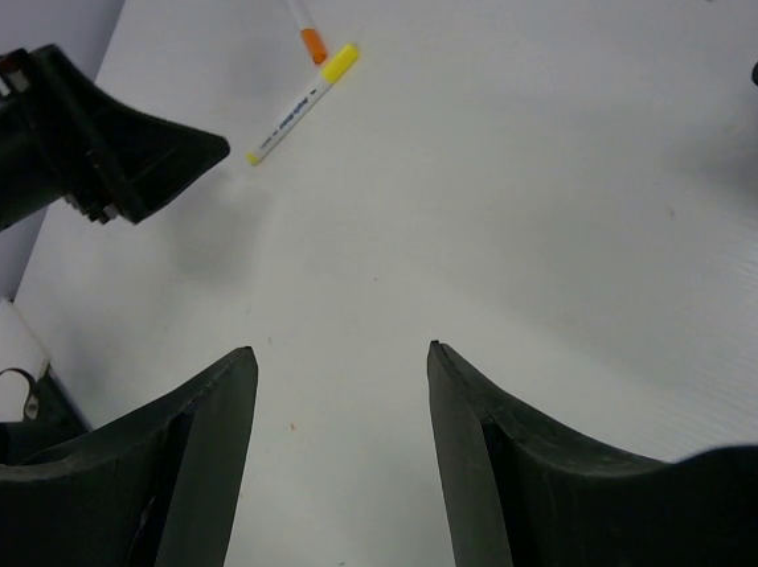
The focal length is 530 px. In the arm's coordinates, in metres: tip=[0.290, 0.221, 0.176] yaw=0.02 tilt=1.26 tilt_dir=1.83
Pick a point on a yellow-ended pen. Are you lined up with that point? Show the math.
Yellow-ended pen: at (340, 62)
Where the gripper would land if lowered vertically: (528, 395)
Offset right in the picture ≈ -0.103 m
Offset up in the picture ≈ 0.242 m
Picture right, in the arm's axes = (cos(yaw), sin(yaw)) = (cos(0.02), sin(0.02)) = (1.000, 0.020)
Picture up, in the arm's axes = (-sin(yaw), cos(yaw)) = (-0.020, 1.000)
Move = offset right × picture right + offset up × picture up = -0.103 × (1.000, 0.020) + 0.242 × (-0.020, 1.000) = (-0.108, 0.240) m
Target = tip + move = (0.290, 0.221) + (-0.108, 0.240) = (0.182, 0.461) m
Length of the move = √((-0.108)² + 0.240²) = 0.263 m
Lined up (within 0.02 m)? 0.263 ≥ 0.02, so no
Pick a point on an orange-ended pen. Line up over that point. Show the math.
Orange-ended pen: at (299, 12)
Where the gripper would land if lowered vertically: (528, 395)
Offset right in the picture ≈ -0.142 m
Offset up in the picture ≈ 0.309 m
Picture right, in the arm's axes = (cos(yaw), sin(yaw)) = (cos(0.02), sin(0.02)) = (1.000, 0.020)
Picture up, in the arm's axes = (-sin(yaw), cos(yaw)) = (-0.020, 1.000)
Move = offset right × picture right + offset up × picture up = -0.142 × (1.000, 0.020) + 0.309 × (-0.020, 1.000) = (-0.148, 0.306) m
Target = tip + move = (0.290, 0.221) + (-0.148, 0.306) = (0.142, 0.527) m
Length of the move = √((-0.148)² + 0.306²) = 0.340 m
Already lined up (within 0.02 m)? 0.340 ≥ 0.02, so no
